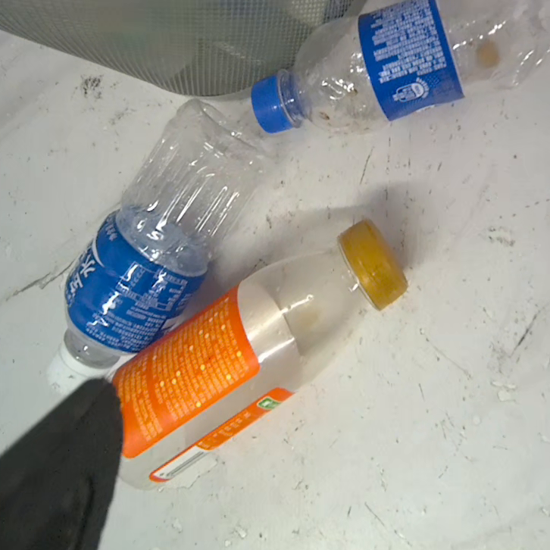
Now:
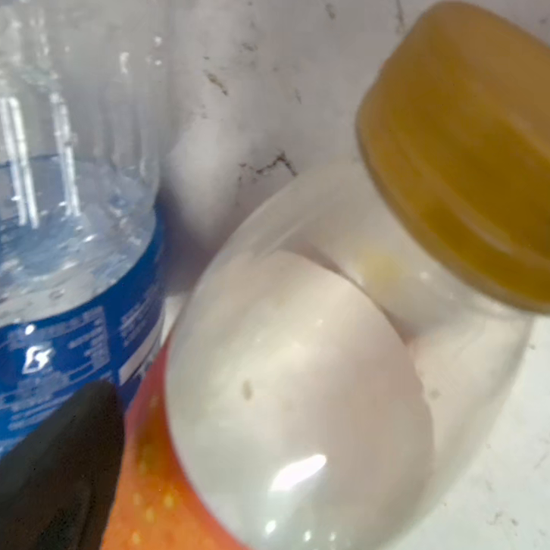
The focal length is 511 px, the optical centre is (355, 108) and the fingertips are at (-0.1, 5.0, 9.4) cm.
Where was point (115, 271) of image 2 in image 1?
[196, 272]
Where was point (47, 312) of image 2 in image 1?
[175, 270]
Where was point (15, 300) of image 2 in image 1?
[170, 258]
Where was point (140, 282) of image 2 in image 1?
[197, 283]
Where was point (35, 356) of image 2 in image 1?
[158, 285]
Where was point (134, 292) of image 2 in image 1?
[194, 285]
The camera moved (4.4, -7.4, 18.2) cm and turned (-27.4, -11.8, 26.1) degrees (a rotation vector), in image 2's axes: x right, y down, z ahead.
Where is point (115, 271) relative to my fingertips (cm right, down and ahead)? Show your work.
Match in image 1: (196, 272)
Lens distortion: small
Without the rotation = (196, 272) rotated by (27.4, 11.8, -26.1) degrees = (337, 53)
Shift in x = 337 − 115 = 222 px
Pixels from centre = 337 − 355 = -18 px
Depth = (focal length × move right − pixels from centre × move ahead) / shift = (511 × 4.4 − (-18) × 18.2) / 222 = (2248.4 − (-327.6)) / 222 = 2576 / 222 = 11.6 cm
Right of the camera ≈ -5.5 cm
Down from the camera ≈ 3.5 cm
Offset = (right, down, depth) − fingertips = (-5.5, 3.5, 11.6) − (-0.1, 5.0, 9.4) = (-5.4, -1.5, 2.2) cm
Between the fingers? no
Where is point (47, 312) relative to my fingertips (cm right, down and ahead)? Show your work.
Match in image 1: (175, 270)
Lens distortion: small
Without the rotation = (175, 270) rotated by (27.4, 11.8, -26.1) degrees = (319, 60)
Shift in x = 319 − 47 = 272 px
Pixels from centre = 319 − 355 = -36 px
Depth = (focal length × move right − pixels from centre × move ahead) / shift = (511 × 4.4 − (-36) × 18.2) / 272 = (2248.4 − (-655.2)) / 272 = 2903.6 / 272 = 10.7 cm
Right of the camera ≈ -6.5 cm
Down from the camera ≈ 4.0 cm
Offset = (right, down, depth) − fingertips = (-6.5, 4.0, 10.7) − (-0.1, 5.0, 9.4) = (-6.4, -1.0, 1.3) cm
Between the fingers? no
